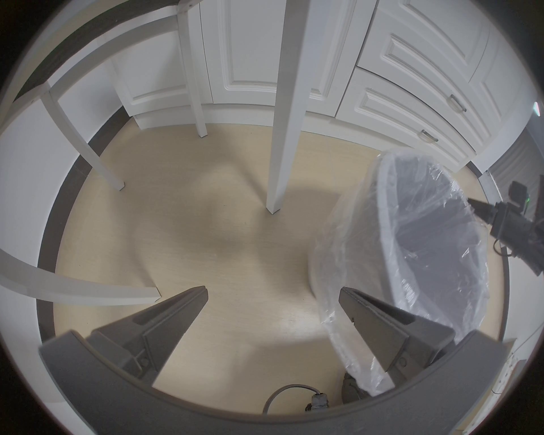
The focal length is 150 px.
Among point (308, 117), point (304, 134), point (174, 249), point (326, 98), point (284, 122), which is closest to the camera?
point (284, 122)

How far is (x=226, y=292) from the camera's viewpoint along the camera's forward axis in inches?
10.39

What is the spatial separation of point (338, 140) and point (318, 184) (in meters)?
0.251

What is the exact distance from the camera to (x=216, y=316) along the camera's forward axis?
0.244 m

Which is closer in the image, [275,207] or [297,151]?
[275,207]

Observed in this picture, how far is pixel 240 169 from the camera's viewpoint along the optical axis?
0.387 m

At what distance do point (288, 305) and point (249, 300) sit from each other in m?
0.076

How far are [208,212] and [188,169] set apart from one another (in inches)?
6.51

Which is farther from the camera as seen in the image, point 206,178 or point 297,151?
point 297,151

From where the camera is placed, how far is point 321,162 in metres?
0.423

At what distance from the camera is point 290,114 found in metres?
0.127

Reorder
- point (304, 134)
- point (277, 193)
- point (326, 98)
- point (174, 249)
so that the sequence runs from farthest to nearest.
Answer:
point (304, 134)
point (326, 98)
point (174, 249)
point (277, 193)

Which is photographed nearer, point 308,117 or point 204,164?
point 204,164

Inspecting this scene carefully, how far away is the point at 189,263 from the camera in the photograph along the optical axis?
279 millimetres

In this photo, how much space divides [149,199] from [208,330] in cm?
36.0

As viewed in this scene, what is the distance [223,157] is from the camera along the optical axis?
40.1 cm

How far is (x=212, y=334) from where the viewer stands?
229mm

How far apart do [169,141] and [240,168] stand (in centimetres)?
31.8

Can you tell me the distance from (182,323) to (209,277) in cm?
23.5

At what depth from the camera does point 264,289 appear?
27.3 centimetres

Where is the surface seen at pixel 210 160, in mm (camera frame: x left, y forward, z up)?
(179, 394, 169)

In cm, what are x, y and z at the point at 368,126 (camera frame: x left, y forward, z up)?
(-33.6, 39.9, 31.8)

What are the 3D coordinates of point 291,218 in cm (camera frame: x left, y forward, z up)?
(-4.7, 33.9, 0.0)
